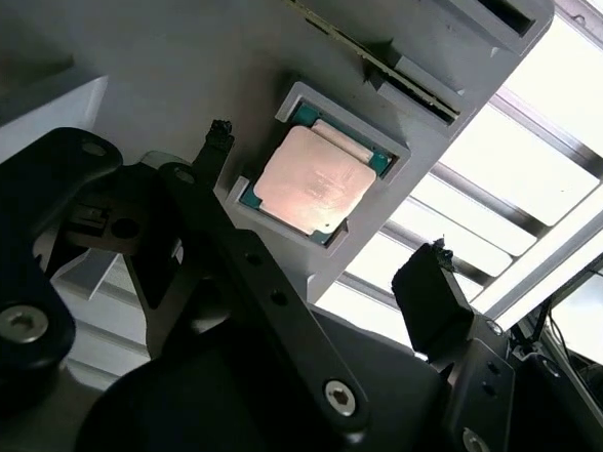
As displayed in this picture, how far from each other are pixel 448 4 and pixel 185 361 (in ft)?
0.462

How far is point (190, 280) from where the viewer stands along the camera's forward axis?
94 millimetres

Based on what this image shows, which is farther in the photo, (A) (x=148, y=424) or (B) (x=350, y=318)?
(B) (x=350, y=318)

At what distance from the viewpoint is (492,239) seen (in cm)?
21.8

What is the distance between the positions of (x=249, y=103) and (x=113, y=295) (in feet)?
0.488

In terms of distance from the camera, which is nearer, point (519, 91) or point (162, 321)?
point (162, 321)

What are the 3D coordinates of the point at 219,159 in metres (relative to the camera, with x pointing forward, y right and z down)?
(0.125, -0.025, -0.020)

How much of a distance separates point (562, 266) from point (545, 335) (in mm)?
964

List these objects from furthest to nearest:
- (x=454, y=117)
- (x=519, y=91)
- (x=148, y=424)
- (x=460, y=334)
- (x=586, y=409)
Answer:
(x=519, y=91), (x=454, y=117), (x=460, y=334), (x=586, y=409), (x=148, y=424)

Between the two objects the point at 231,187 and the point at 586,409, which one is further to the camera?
the point at 231,187

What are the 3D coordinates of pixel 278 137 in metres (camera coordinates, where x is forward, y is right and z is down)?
(0.180, -0.010, -0.039)

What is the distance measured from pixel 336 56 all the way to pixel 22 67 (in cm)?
13.0

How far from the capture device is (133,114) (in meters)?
0.176

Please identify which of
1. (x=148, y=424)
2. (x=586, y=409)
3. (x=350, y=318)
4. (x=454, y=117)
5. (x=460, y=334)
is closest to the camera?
(x=148, y=424)

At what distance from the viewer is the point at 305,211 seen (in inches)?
7.24

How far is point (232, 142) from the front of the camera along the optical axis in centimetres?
13.3

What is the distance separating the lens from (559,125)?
0.184m

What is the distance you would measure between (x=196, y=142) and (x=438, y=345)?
130 mm

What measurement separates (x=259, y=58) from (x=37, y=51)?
0.091 meters

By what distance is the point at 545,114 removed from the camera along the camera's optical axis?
0.181 meters

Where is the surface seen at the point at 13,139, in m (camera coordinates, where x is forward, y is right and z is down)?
(0.122, -0.088, -0.026)

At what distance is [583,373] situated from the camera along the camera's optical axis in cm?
147.7

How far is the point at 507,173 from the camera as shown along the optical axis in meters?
0.197
